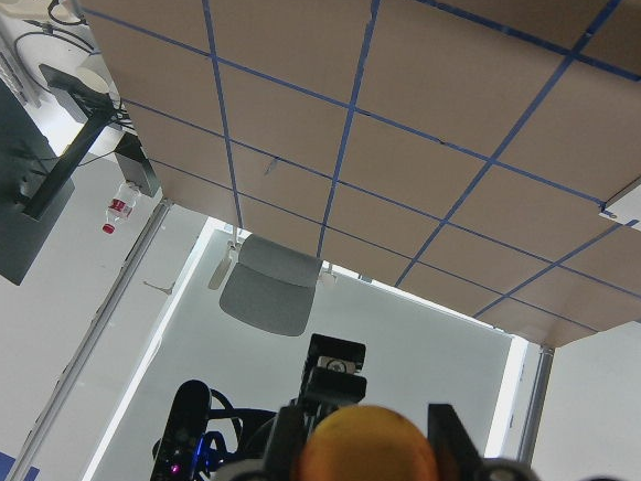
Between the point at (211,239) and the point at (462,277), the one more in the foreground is the point at (462,277).
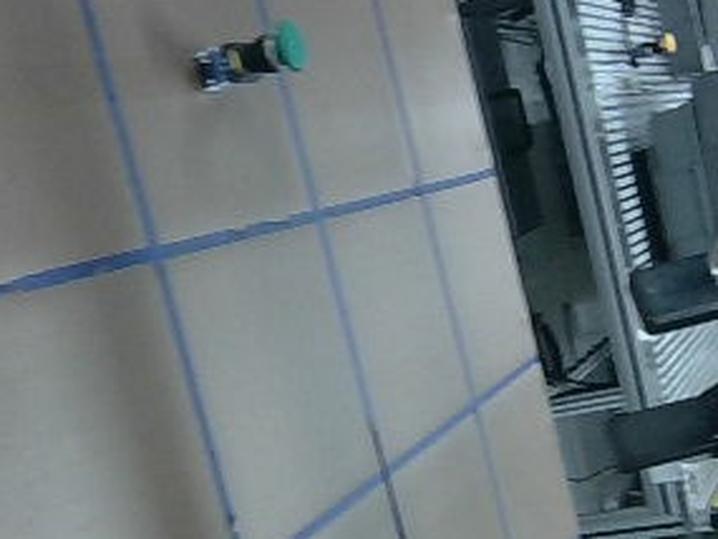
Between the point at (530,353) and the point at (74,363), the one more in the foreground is the point at (74,363).
